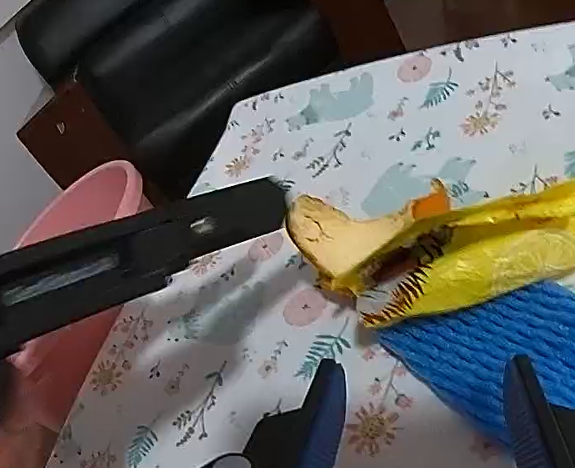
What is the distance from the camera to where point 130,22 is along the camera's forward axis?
144.8 centimetres

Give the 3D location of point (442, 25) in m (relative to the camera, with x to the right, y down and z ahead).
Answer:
(0.474, -0.689, 1.525)

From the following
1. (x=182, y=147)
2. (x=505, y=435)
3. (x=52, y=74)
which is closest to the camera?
(x=505, y=435)

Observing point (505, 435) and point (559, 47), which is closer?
point (505, 435)

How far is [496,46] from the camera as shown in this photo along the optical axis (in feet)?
0.89

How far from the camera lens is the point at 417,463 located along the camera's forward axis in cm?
15.1

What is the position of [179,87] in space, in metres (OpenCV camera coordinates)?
(-0.284, -0.360, 1.239)

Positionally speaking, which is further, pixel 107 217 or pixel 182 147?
pixel 182 147

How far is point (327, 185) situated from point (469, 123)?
3.35 inches

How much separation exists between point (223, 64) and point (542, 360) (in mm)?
1159

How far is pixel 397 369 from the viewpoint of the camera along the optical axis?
0.594 feet

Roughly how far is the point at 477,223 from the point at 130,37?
151.2 cm

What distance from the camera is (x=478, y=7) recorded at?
1501 millimetres

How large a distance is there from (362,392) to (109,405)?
0.16m

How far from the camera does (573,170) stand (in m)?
0.19

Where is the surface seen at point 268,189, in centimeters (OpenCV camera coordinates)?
(-0.7, -1.5, 17.7)

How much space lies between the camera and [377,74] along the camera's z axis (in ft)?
1.06

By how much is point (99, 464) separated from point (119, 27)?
4.875 feet

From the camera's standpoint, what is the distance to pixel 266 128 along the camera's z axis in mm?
369

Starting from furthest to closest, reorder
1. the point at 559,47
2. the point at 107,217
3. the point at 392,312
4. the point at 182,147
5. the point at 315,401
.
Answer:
the point at 182,147, the point at 107,217, the point at 559,47, the point at 392,312, the point at 315,401

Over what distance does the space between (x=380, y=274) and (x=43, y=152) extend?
3.532 feet

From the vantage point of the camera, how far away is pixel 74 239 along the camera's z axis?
115 millimetres
